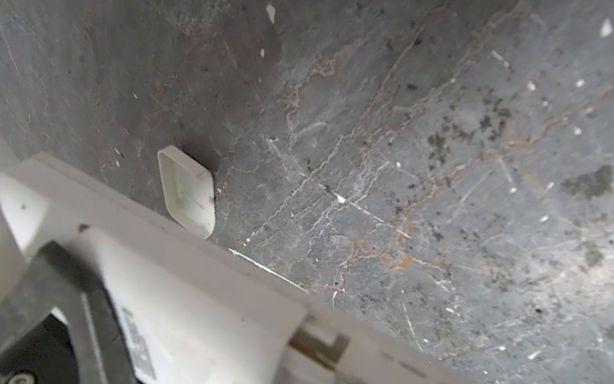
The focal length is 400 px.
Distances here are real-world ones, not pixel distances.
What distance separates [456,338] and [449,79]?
11.1cm

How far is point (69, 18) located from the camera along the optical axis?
27.1 centimetres

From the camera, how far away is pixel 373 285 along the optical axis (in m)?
0.202

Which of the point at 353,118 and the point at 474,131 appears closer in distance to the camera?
the point at 474,131

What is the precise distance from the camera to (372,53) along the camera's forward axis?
150mm

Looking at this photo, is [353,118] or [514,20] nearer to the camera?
[514,20]

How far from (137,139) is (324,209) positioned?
0.533ft

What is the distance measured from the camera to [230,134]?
22.1 cm

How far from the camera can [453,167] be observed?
14.9cm

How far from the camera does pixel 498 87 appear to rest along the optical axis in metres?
0.129

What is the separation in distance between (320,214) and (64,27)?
21.6 cm

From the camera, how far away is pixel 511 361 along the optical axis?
0.554 feet

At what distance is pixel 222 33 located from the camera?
19.2 cm

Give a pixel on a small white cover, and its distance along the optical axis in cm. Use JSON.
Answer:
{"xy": [188, 194], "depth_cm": 26.9}

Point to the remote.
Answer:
(203,325)

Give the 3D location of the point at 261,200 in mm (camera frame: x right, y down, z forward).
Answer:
(-27, 6, 230)

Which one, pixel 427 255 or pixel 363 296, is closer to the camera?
pixel 427 255

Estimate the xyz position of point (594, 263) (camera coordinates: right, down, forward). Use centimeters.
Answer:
(9.4, 2.3, 13.2)

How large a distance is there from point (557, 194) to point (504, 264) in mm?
33
